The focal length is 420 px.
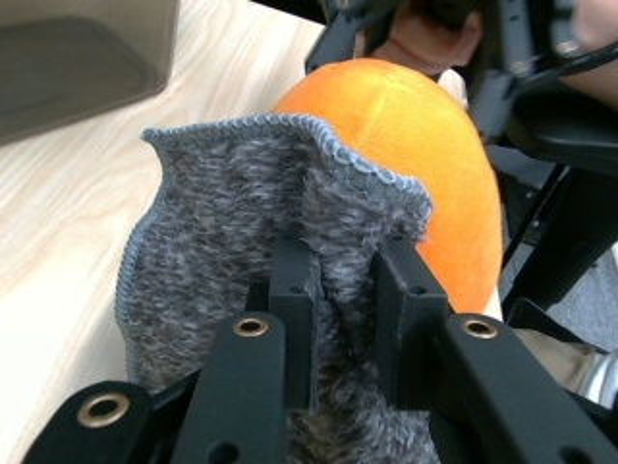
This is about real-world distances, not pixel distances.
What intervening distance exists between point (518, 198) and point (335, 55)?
148.9cm

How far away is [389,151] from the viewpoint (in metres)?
0.115

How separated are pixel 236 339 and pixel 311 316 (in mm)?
16

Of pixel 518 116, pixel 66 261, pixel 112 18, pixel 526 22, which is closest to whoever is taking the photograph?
pixel 526 22

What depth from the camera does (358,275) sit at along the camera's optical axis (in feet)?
0.313

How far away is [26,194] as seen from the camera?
22.5 cm

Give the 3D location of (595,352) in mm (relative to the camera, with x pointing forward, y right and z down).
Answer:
(388, 264, 111)

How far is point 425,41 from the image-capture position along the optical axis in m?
0.231

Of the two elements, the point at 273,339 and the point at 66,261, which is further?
the point at 66,261

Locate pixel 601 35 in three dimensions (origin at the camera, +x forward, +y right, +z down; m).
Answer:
(0.290, 0.201, -0.135)

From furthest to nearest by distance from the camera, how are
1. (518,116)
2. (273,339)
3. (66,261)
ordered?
(518,116)
(66,261)
(273,339)

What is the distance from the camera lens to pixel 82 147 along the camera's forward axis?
0.838 feet

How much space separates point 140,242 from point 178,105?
0.210m

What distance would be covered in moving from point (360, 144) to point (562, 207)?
40.3 centimetres

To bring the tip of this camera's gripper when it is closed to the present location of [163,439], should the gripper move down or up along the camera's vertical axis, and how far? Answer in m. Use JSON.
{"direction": "down", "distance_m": 0.023}

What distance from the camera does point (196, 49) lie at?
0.354m

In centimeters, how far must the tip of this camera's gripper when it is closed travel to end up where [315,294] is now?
3.0

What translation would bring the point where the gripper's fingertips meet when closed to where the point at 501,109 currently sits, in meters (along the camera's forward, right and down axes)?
(0.039, 0.062, -0.052)

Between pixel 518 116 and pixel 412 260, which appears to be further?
pixel 518 116

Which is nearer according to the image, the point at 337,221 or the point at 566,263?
the point at 337,221

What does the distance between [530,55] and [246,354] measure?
6.34 inches

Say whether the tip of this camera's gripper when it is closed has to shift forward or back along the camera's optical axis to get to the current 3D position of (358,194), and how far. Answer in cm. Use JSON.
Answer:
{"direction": "back", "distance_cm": 2.1}

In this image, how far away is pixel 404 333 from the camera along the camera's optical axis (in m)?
0.078

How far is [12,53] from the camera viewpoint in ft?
0.682

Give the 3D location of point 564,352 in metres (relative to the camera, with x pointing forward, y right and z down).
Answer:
(0.373, 0.227, 0.107)

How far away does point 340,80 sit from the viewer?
0.131 metres

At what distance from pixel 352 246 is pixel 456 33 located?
0.614 feet
